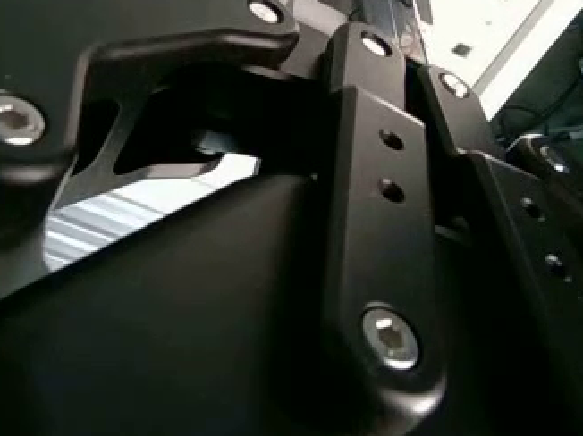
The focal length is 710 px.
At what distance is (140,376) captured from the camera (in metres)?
0.06

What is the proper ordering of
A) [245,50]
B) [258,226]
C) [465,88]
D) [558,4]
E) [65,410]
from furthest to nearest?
[558,4], [465,88], [245,50], [258,226], [65,410]

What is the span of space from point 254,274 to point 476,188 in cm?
4.3

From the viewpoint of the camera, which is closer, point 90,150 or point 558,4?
point 90,150

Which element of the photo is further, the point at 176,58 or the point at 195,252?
the point at 176,58

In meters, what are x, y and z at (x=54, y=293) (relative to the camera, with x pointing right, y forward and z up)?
(-0.022, 0.066, -0.007)

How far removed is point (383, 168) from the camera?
0.09 m

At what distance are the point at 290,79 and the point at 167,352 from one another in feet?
0.20

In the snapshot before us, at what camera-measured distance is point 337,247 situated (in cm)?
7.8

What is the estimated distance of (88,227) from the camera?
19.71 inches

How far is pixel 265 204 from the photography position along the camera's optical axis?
0.09 m

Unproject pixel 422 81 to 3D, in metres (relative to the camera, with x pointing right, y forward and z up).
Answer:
(0.025, 0.132, 0.026)

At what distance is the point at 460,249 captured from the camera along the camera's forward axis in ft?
0.33

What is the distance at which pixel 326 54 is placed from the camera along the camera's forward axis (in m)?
0.12

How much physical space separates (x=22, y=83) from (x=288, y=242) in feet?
0.12

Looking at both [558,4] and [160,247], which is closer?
[160,247]

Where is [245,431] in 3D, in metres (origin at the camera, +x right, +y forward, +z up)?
(-0.004, 0.065, -0.019)

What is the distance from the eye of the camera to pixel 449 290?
9.3 cm

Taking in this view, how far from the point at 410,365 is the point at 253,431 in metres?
0.02

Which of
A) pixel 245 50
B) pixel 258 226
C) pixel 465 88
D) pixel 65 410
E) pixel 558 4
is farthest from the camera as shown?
pixel 558 4

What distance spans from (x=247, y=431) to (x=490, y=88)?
1.176 ft

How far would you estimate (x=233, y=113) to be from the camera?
11.4 centimetres
